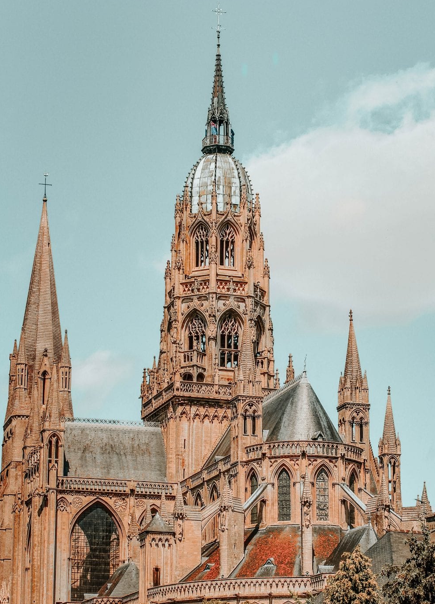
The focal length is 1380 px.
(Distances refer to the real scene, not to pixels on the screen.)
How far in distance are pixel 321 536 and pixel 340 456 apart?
241 inches

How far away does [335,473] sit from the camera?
7897 centimetres

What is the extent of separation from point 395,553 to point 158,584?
2166cm

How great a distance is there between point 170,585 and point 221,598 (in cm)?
474

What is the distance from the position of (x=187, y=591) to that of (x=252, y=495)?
860 cm

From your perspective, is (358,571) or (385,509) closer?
(358,571)

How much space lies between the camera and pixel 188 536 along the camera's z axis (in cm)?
7972

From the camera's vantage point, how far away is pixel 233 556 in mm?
73376

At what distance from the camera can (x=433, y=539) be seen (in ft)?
180

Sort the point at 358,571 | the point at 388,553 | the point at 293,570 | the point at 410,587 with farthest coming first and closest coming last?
the point at 293,570, the point at 388,553, the point at 358,571, the point at 410,587

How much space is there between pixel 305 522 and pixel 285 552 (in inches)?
121

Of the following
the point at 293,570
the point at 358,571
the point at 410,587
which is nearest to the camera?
the point at 410,587

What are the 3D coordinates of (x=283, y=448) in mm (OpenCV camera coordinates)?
(3785, 8453, 79576)

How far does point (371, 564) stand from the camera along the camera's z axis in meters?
54.1

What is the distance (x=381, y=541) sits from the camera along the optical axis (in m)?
62.6

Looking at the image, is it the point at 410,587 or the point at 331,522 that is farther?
the point at 331,522

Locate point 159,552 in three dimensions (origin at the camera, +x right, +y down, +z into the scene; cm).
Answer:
(-328, 1426, 7842)

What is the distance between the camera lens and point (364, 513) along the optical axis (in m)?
77.2

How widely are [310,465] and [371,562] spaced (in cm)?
1930

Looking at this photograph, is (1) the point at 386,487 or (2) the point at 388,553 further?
(1) the point at 386,487

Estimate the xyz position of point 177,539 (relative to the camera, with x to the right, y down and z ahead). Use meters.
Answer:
(-2.28, 13.67, 79.35)

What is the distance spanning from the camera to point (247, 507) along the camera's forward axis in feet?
256

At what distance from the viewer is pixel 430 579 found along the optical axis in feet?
131
